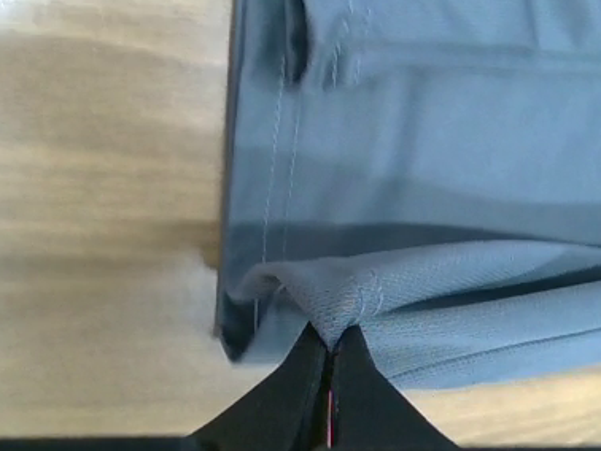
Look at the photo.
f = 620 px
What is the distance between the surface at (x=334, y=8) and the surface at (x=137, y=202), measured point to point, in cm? 8 cm
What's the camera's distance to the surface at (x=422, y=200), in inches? 8 in
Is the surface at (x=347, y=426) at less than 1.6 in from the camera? No
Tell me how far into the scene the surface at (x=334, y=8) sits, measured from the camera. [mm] 171 mm
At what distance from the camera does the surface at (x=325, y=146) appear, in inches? 8 in
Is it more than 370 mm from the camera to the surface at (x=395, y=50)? No
